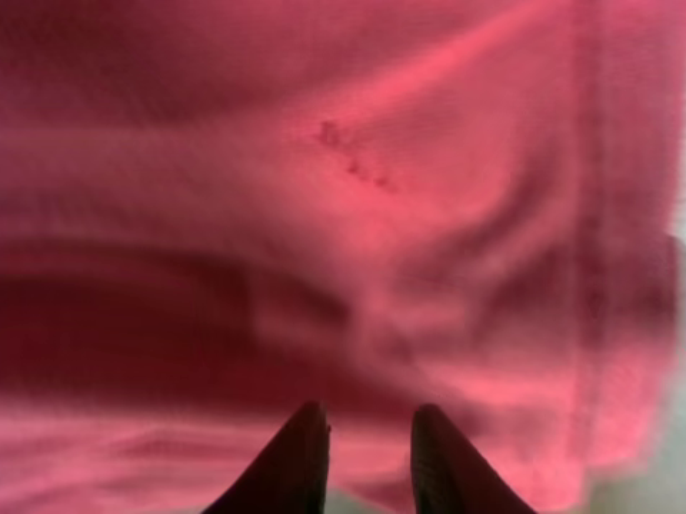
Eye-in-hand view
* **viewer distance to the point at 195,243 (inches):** 3.9
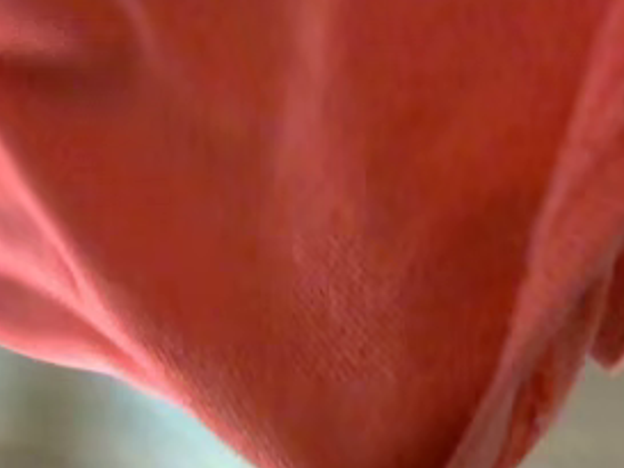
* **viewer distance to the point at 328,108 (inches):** 6.6
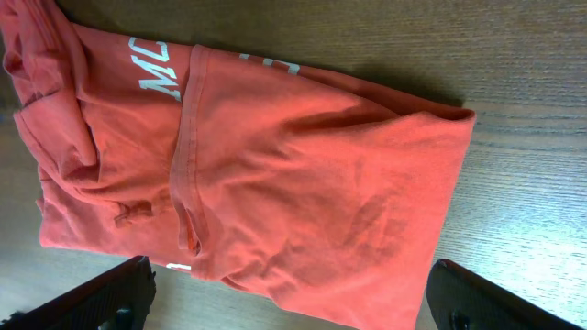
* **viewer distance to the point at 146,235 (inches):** 12.7
